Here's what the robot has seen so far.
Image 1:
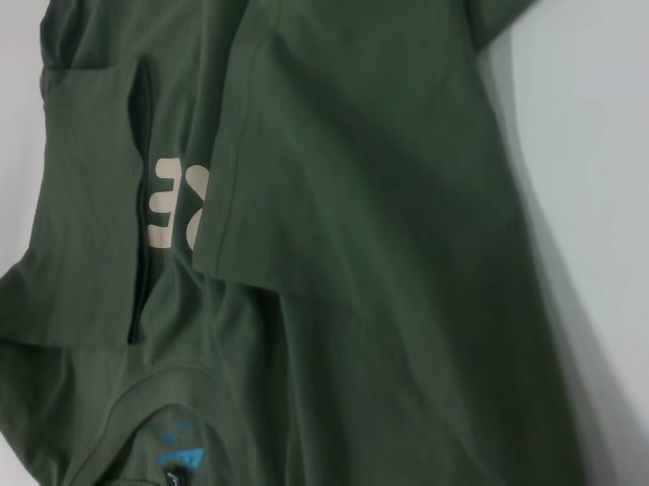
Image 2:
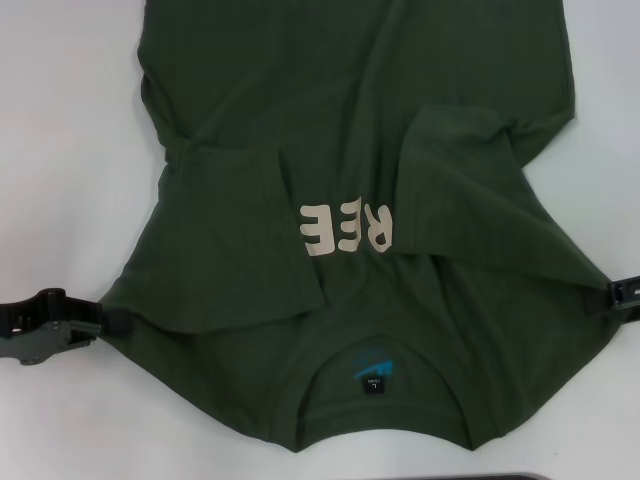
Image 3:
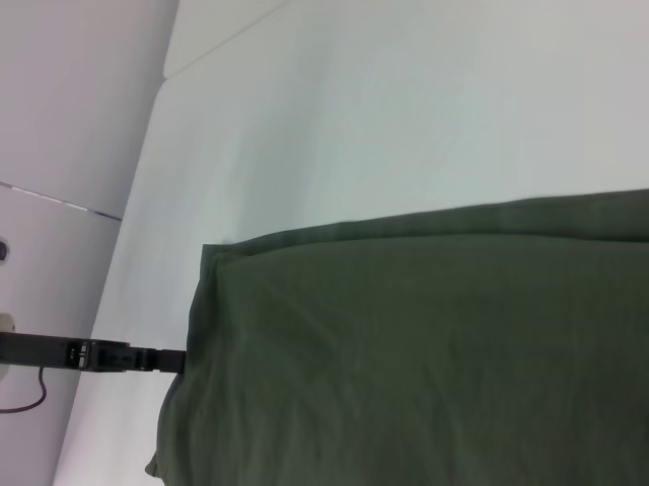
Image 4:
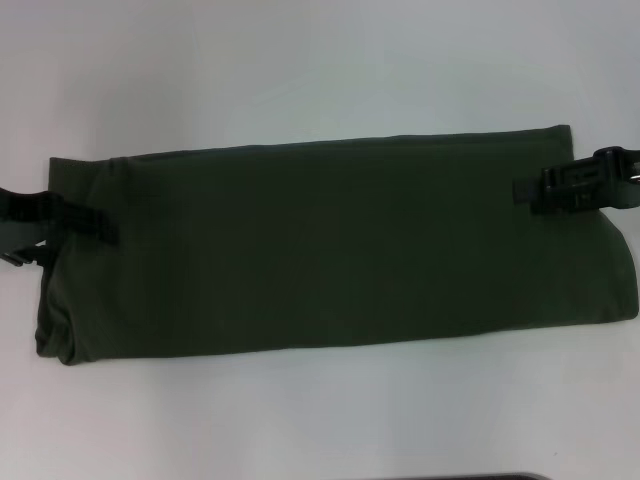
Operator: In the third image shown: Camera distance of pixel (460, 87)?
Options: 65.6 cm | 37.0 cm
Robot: 37.0 cm
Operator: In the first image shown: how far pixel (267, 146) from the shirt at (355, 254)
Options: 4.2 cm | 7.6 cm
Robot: 7.6 cm
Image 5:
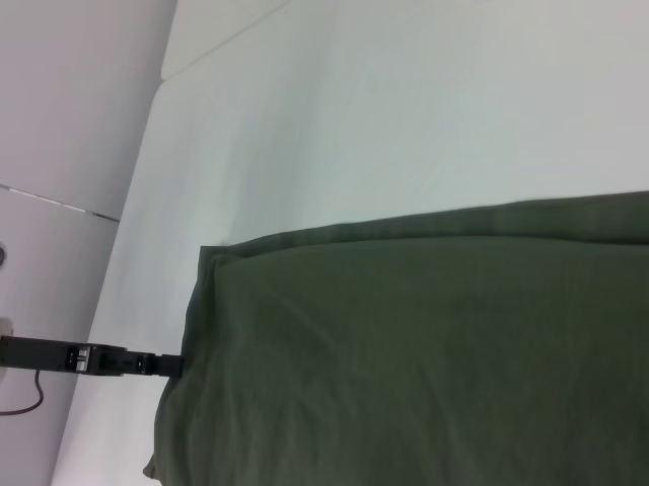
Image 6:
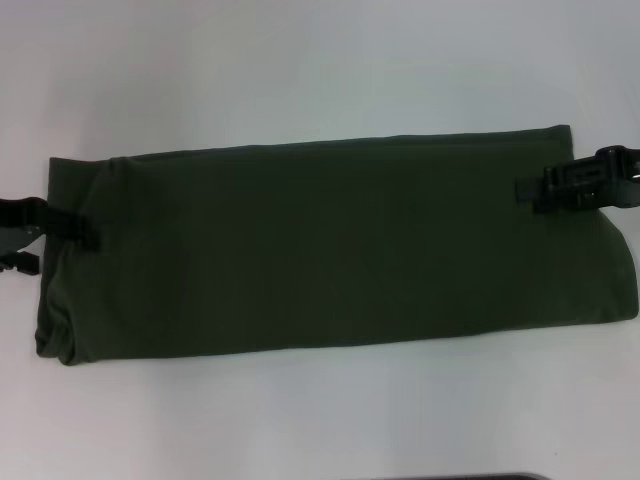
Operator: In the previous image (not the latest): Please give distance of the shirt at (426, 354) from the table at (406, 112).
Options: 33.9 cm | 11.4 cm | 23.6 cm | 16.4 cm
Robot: 16.4 cm
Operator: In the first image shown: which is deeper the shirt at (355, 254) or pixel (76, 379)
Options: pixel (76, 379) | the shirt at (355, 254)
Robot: pixel (76, 379)
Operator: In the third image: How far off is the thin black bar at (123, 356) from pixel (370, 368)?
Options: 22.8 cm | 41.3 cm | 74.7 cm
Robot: 22.8 cm
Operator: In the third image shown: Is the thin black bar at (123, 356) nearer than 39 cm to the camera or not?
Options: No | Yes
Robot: No
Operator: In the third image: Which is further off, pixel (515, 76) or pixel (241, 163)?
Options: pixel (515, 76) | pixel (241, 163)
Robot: pixel (241, 163)
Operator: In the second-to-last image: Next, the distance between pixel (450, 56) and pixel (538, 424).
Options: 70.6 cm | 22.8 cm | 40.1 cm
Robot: 22.8 cm
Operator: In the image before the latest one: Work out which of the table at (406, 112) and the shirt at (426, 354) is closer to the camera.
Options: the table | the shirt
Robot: the shirt
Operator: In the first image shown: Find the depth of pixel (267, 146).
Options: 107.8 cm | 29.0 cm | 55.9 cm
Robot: 29.0 cm
